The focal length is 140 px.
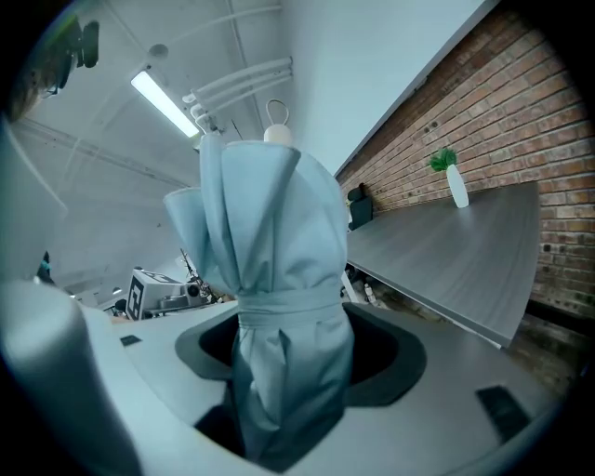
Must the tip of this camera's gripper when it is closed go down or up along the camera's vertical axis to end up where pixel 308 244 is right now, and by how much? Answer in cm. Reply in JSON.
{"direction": "up", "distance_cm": 4.7}

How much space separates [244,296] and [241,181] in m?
0.064

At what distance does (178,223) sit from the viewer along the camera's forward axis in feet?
0.210

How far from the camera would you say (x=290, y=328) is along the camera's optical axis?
7.0 centimetres

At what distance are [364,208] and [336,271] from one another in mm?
1614

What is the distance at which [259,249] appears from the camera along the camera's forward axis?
73 millimetres

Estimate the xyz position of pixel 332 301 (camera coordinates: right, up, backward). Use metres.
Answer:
(0.022, -0.042, -0.080)

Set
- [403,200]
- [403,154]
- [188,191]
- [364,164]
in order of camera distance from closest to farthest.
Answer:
[188,191]
[403,154]
[403,200]
[364,164]

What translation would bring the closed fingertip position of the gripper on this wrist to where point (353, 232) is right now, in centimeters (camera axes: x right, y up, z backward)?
(49.9, 6.5, -105.9)

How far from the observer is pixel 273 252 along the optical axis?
0.077 meters

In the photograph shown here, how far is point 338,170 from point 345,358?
6.383 ft

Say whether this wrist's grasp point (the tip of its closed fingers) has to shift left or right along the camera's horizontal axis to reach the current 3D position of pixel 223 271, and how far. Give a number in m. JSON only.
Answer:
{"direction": "left", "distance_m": 0.035}

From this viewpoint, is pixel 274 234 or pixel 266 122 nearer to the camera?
pixel 274 234

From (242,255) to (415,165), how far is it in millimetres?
1258

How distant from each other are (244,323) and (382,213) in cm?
172.7

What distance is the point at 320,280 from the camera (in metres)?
0.081

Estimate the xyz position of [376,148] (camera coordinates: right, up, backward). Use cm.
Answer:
(72.5, 78.1, -105.4)

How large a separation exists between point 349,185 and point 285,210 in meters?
2.061

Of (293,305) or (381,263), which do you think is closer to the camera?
(293,305)

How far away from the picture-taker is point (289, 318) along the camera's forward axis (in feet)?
0.237

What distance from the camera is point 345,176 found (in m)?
1.844

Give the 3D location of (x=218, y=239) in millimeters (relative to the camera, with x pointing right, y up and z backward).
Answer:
(-42, -3, -69)

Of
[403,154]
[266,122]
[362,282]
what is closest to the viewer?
[403,154]

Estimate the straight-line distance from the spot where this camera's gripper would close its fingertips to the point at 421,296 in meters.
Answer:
0.335

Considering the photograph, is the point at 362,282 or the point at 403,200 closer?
the point at 403,200

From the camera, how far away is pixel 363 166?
1384mm

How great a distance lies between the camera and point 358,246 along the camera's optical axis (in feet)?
2.579
